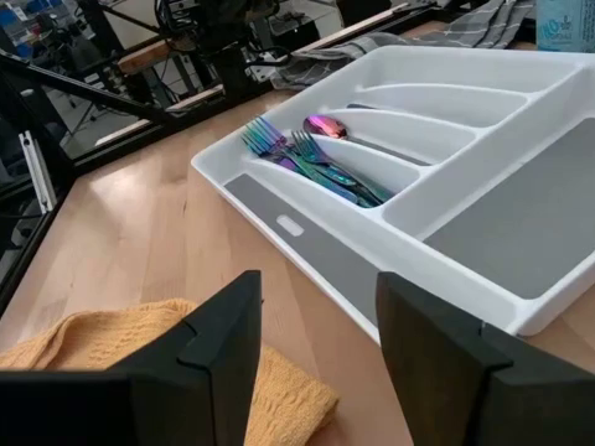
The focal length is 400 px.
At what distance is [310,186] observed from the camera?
0.348 meters

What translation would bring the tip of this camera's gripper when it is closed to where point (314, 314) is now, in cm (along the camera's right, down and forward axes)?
(0.5, 4.8, 18.5)

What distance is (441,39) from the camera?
61.1cm

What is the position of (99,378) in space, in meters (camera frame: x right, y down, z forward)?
(-0.016, 0.013, 0.032)

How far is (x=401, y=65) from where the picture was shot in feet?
1.733

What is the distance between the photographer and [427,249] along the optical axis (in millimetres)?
252

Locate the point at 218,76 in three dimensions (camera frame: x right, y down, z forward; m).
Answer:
(-0.138, -0.257, 0.692)

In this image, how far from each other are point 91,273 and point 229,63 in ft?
1.401

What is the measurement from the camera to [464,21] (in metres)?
0.598

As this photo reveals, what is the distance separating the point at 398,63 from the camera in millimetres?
530

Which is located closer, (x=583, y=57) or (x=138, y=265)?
(x=583, y=57)

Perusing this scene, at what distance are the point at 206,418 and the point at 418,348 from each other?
0.046m

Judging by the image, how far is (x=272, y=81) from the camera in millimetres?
699

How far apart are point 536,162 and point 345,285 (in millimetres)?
193

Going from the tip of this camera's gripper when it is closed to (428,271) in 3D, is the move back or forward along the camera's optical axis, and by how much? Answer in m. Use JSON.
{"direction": "forward", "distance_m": 0.150}

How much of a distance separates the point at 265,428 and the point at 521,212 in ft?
0.763

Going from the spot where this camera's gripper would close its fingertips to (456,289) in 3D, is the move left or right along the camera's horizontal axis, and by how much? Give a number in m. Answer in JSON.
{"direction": "right", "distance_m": 0.087}

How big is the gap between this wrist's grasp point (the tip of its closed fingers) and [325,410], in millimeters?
135

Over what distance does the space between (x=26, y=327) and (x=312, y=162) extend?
34.6 cm

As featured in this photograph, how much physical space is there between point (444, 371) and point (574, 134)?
0.360 m

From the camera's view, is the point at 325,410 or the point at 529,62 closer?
the point at 325,410

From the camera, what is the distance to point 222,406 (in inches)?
2.43

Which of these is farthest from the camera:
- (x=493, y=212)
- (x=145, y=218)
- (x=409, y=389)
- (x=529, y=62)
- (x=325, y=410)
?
(x=145, y=218)

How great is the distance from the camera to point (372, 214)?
0.290 meters

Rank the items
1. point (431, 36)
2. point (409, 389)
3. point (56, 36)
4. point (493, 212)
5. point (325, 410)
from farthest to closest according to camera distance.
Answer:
point (56, 36) > point (431, 36) > point (493, 212) > point (325, 410) > point (409, 389)

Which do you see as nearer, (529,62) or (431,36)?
(529,62)

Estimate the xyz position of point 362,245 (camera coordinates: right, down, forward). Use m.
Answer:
(0.051, 0.018, 0.318)
